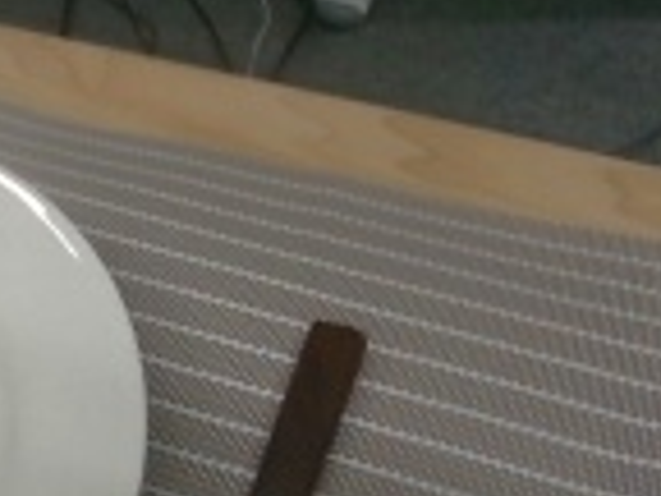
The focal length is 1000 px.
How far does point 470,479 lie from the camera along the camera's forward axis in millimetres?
261

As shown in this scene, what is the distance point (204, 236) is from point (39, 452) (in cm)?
10.7

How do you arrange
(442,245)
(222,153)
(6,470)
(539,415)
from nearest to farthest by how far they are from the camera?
(6,470) → (539,415) → (442,245) → (222,153)

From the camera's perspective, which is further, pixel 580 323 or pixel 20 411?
pixel 580 323

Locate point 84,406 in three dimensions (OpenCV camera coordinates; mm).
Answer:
(-58, 37, 227)

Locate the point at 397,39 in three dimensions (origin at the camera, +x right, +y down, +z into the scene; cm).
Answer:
(8.4, -27.9, 141.8)

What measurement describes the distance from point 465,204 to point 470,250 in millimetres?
26

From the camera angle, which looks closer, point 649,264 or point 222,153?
point 649,264

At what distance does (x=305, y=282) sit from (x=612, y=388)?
0.300 ft

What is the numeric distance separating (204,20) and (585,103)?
0.518 meters

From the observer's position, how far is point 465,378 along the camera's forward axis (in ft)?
0.926

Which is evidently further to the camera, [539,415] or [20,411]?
[539,415]

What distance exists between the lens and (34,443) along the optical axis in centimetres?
22.4

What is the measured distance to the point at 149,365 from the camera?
275 mm

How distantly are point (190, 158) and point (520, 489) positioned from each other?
0.525 feet

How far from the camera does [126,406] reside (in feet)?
0.737

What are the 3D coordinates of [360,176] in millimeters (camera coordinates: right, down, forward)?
(9, -24, 356)

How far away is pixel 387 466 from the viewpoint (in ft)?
0.858

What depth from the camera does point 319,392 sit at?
0.265 m

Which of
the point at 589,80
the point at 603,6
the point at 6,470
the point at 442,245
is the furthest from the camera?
the point at 603,6

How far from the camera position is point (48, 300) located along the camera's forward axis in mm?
246

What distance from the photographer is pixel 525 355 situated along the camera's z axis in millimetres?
290

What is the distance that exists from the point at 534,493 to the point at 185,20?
124.1cm
